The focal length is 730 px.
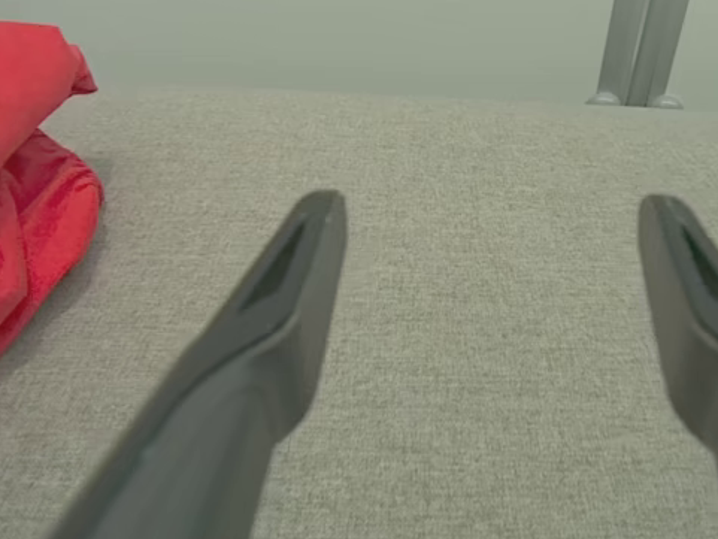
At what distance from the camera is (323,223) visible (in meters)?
0.099

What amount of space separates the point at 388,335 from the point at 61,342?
114 mm

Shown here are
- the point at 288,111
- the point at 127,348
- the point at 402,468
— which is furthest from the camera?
the point at 288,111

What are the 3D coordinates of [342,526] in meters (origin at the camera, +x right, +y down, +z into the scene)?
(-0.004, 0.072, 0.217)

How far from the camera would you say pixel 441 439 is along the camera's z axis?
0.236m

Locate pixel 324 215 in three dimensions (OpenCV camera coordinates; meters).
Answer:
(-0.004, -0.007, 0.100)

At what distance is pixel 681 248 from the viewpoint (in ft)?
0.292

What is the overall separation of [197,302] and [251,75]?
1.675ft

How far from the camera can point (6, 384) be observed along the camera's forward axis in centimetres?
26.2

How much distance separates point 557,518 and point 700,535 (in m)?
0.042

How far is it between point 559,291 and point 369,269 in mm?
76

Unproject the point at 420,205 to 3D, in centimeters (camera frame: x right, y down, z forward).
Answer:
(2.8, -3.0, 33.2)

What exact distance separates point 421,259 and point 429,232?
19 millimetres

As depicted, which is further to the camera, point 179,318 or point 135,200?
point 135,200

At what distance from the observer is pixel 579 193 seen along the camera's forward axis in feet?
1.114

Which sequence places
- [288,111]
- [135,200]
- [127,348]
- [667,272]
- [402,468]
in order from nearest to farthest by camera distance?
[667,272]
[402,468]
[127,348]
[135,200]
[288,111]

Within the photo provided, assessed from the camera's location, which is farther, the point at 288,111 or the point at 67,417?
the point at 288,111

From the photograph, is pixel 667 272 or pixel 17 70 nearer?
pixel 667 272

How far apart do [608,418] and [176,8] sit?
0.621m

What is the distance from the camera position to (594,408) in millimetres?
241

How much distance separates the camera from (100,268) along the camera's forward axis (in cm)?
30.4

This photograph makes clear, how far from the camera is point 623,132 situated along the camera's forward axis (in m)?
0.400

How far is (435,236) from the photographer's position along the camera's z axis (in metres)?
0.313
